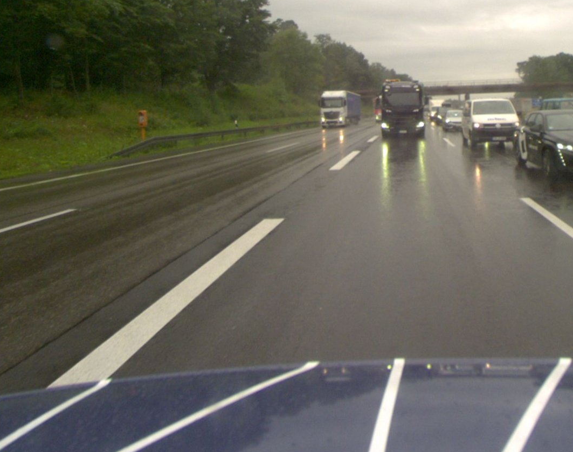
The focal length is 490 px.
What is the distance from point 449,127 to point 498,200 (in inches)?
1027

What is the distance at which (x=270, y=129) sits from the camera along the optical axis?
42.1 meters

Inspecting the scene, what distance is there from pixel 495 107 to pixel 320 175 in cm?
984

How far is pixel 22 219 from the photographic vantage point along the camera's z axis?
9952 millimetres

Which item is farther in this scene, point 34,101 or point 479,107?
point 34,101

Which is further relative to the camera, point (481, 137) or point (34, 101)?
point (34, 101)

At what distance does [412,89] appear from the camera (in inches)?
1019

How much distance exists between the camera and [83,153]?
22110 millimetres

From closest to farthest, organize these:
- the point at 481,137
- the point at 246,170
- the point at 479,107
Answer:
the point at 246,170, the point at 481,137, the point at 479,107

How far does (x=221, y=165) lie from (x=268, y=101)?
44919 mm

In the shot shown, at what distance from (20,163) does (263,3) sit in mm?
39527

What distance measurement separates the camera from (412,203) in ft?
28.5

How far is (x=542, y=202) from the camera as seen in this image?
25.6ft

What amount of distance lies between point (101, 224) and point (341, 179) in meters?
5.32

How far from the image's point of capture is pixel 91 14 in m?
24.7

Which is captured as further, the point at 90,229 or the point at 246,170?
the point at 246,170

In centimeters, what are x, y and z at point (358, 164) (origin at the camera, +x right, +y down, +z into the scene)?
(223, -183, 1484)

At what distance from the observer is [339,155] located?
18.6 meters

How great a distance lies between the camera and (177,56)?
3799 cm

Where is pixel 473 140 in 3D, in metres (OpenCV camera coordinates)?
(7.02, -3.07, 17.33)

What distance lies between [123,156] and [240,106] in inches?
1066

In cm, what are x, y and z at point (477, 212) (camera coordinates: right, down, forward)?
(298, -16, 738)

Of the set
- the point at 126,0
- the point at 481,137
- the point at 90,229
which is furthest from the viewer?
the point at 126,0
